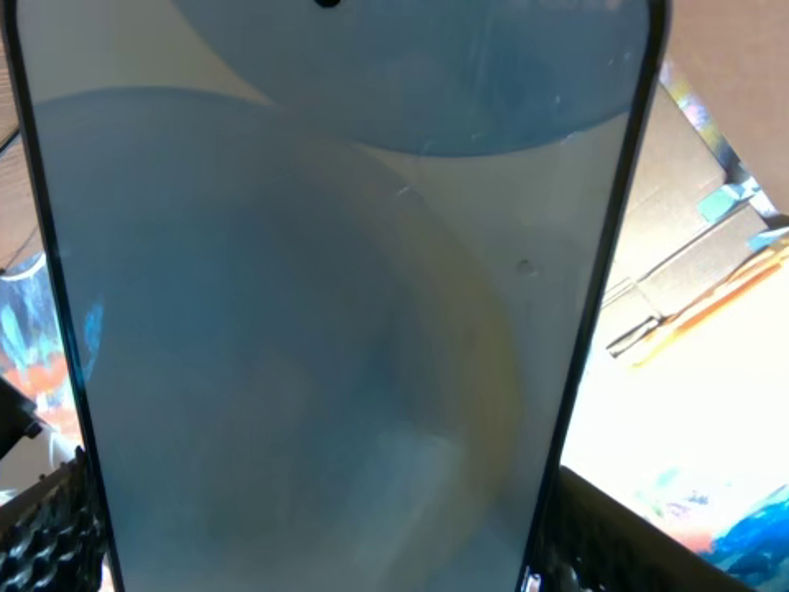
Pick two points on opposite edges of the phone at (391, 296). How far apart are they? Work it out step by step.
Real span ≈ 7.6 cm
Edge pixels: (56, 296), (600, 296)
Apparent span = 600 - 56 = 544 px
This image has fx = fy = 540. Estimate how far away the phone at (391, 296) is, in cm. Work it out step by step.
Distance from the camera = focal length × real span / apparent span = 540 × 7.6 / 544 = 7.5 cm
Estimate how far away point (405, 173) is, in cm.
6.9
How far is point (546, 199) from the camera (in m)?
0.07
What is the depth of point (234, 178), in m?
0.07
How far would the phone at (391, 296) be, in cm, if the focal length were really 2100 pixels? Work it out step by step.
Distance from the camera = focal length × real span / apparent span = 2100 × 7.6 / 544 = 29.3 cm
